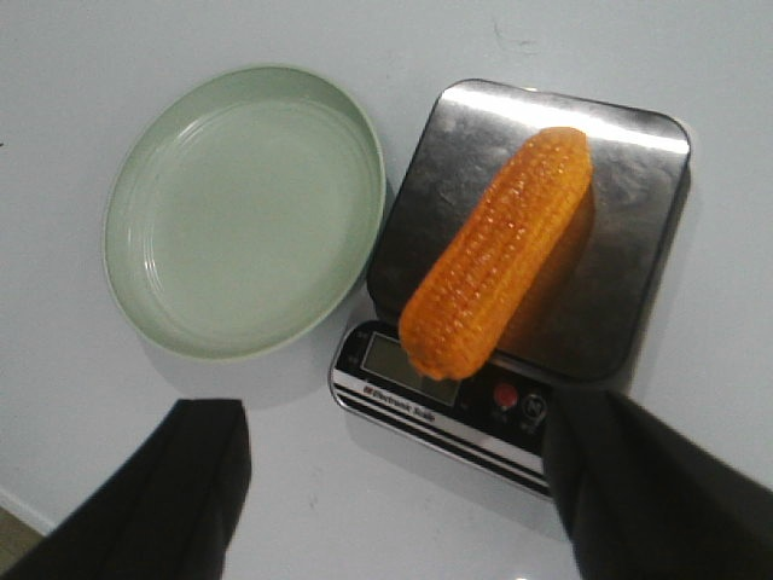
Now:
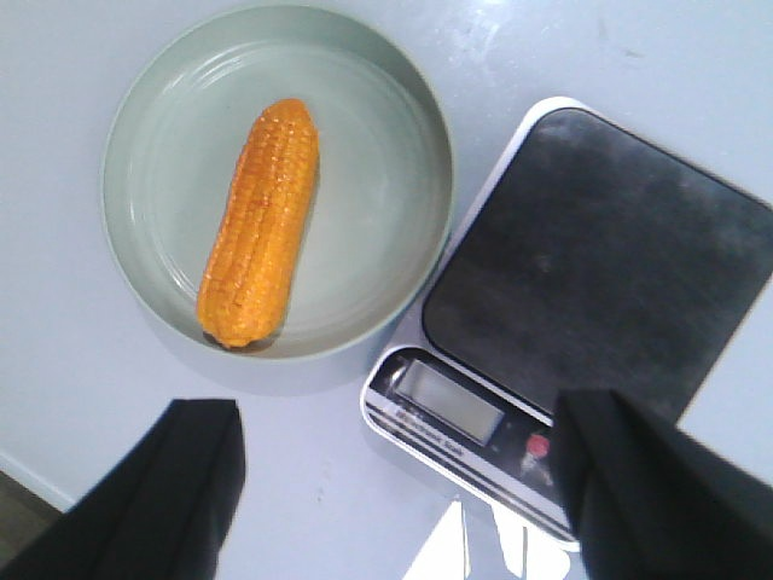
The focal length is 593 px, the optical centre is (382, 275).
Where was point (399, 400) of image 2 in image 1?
[364, 375]
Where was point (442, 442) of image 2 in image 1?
[412, 410]
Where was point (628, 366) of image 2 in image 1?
[567, 285]
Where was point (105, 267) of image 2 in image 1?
[119, 323]
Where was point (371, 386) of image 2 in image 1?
[337, 366]
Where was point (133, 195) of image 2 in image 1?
[134, 252]
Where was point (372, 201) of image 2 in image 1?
[326, 211]
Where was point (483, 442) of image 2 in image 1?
[451, 402]
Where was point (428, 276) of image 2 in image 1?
[370, 251]
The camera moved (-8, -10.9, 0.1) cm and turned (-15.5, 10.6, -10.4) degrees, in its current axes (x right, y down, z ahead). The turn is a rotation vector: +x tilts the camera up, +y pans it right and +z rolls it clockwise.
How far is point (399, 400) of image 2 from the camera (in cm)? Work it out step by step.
Same point in image 1: (364, 375)
Lens distortion: small
Corrected for the turn = (364, 375) rotated by (15.5, -10.6, 10.4) degrees = (249, 199)
Shift in y = 199 - 400 = -201 px
Pixels from centre = 199 - 275 = -76 px
Depth = (focal length * move down - pixels from centre * move ahead) / shift = (593 * (-10.9) - (-76) * 0.1) / (-201) = (-6463.7 - (-7.6)) / (-201) = -6456.1 / (-201) = 32.1 cm
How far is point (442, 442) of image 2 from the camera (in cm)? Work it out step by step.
Same point in image 1: (412, 410)
Lens distortion: small
Corrected for the turn = (412, 410) rotated by (15.5, -10.6, 10.4) degrees = (292, 241)
Shift in y = 241 - 442 = -201 px
Pixels from centre = 241 - 275 = -34 px
Depth = (focal length * move down - pixels from centre * move ahead) / shift = (593 * (-10.9) - (-34) * 0.1) / (-201) = (-6463.7 - (-3.4)) / (-201) = -6460.3 / (-201) = 32.1 cm
